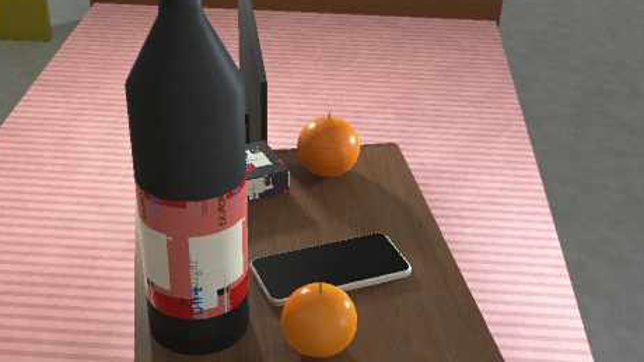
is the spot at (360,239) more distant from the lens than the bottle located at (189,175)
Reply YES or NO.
YES
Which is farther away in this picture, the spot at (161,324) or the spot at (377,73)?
The spot at (377,73)
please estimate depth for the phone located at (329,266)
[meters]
Approximately 0.842 m
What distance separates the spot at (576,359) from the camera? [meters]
Approximately 1.272 m
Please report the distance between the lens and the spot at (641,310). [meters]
Approximately 2.473 m
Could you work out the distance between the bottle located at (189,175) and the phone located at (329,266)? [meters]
Approximately 0.235 m
